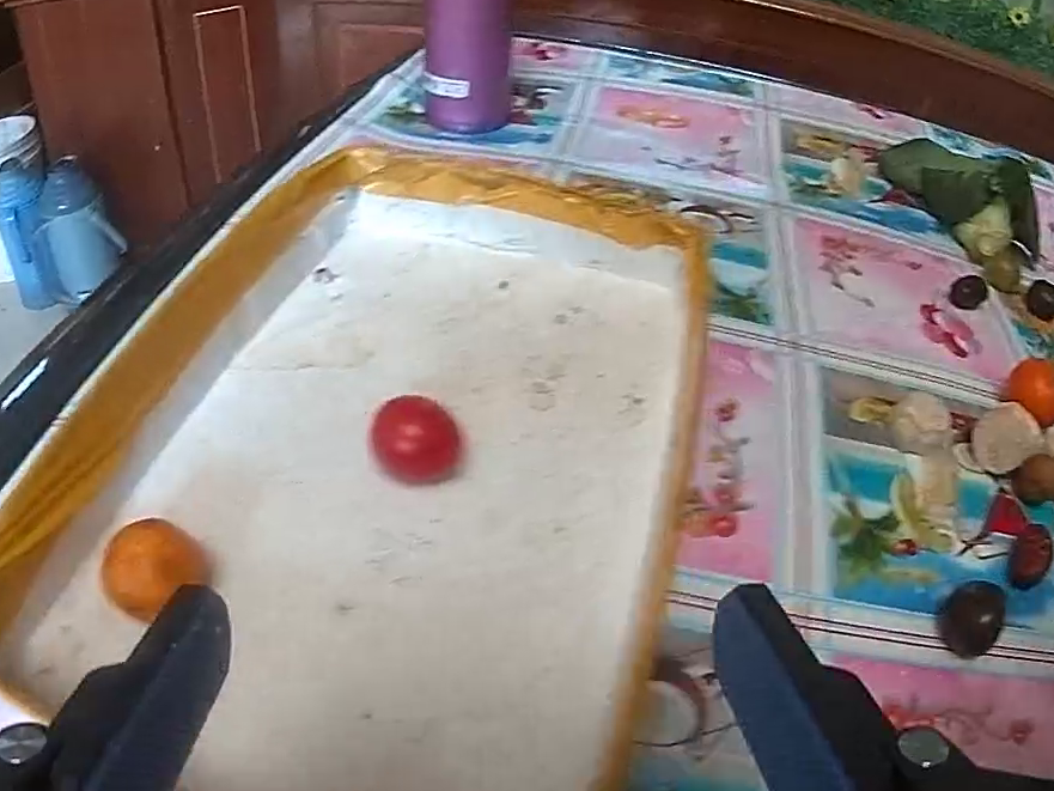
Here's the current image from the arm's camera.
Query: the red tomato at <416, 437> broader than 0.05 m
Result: No
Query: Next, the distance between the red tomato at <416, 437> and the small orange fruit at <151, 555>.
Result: 0.095 m or so.
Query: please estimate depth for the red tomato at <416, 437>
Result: 0.246 m, roughly.
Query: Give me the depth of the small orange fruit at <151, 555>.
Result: I'd say 0.200 m.
